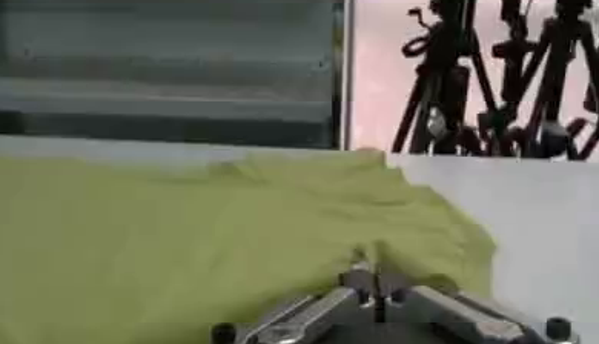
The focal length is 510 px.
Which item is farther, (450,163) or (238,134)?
(238,134)

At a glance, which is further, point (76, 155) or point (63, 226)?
point (76, 155)

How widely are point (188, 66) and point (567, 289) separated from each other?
1.160m

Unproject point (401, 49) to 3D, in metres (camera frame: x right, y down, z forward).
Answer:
(0.277, -0.330, 1.353)

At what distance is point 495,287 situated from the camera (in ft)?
1.102

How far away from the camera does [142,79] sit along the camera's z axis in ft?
4.011

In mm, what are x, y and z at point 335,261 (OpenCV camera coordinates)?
(27, 65, 369)

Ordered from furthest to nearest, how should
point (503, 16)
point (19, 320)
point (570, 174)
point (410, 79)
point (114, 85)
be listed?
point (410, 79)
point (114, 85)
point (503, 16)
point (570, 174)
point (19, 320)

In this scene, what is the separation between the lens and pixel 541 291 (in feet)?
1.085

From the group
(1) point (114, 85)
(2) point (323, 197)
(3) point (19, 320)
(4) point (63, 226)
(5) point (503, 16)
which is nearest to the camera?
(3) point (19, 320)

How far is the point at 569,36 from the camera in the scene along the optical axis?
42.02 inches

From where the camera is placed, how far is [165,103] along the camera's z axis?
1078mm

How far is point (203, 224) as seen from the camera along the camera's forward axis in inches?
16.71

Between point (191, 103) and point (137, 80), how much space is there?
0.695ft

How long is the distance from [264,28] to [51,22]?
1.835 feet

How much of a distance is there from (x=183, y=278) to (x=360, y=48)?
3.648 ft

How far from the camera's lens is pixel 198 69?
1303 millimetres

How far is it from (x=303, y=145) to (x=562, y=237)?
1.031 meters

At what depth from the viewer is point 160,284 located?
34.8cm

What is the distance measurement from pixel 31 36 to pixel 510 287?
144.9 cm

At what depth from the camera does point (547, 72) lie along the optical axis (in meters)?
1.087

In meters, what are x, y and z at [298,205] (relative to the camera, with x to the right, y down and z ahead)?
(0.001, 0.029, 0.460)

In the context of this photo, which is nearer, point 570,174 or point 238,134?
point 570,174
